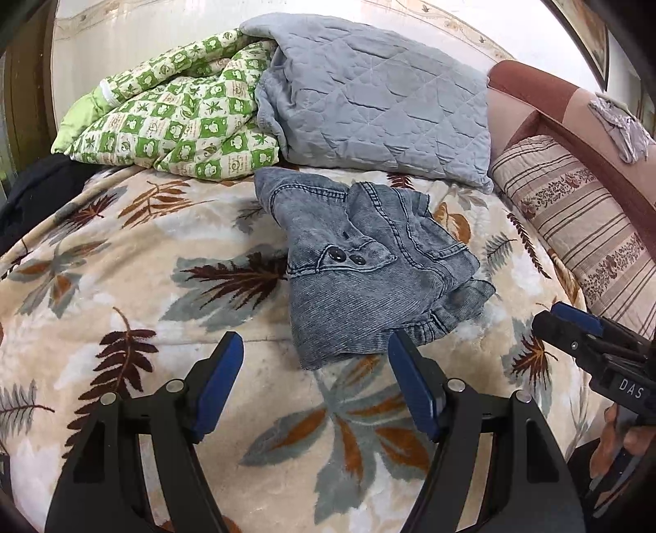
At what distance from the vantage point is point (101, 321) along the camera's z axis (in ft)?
0.576

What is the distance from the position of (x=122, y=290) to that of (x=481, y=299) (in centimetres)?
36.0

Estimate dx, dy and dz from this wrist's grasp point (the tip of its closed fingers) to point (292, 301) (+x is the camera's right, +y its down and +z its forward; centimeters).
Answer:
(-1.7, -1.1, 5.6)

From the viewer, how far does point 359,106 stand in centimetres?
40.4

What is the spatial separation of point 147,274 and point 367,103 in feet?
1.520

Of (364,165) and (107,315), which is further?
(364,165)

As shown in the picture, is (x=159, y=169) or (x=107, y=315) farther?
(x=159, y=169)

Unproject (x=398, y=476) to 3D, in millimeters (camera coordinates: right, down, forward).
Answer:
(61, 155, 133)

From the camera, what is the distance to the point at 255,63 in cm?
36.0

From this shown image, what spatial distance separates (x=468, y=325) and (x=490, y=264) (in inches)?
6.81

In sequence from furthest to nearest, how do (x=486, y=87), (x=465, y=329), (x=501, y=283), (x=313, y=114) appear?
(x=486, y=87) → (x=313, y=114) → (x=501, y=283) → (x=465, y=329)

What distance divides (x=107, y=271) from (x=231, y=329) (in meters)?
0.167

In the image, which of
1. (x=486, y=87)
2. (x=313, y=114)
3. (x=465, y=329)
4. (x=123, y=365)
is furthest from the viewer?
(x=486, y=87)

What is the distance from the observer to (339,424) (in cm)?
16.3

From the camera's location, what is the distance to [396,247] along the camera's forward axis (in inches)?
9.66

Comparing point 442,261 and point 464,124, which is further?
point 464,124

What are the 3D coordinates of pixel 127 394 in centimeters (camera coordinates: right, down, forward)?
(-15.1, 10.1, 14.2)

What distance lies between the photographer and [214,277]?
245mm

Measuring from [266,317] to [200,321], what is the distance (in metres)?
0.061

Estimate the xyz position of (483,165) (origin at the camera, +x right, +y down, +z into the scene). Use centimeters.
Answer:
(43.7, -26.8, 51.3)

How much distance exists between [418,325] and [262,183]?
0.213m

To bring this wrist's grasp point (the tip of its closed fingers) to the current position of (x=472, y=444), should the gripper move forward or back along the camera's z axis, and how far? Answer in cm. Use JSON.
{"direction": "back", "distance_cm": 8.4}

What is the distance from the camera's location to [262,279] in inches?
10.04

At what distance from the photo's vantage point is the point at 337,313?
166 mm

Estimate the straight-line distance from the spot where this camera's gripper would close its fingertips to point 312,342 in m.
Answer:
0.039

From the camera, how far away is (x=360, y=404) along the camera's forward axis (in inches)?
6.98

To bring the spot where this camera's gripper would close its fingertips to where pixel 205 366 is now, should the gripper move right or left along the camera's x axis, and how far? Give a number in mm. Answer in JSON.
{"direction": "left", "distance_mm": 41}
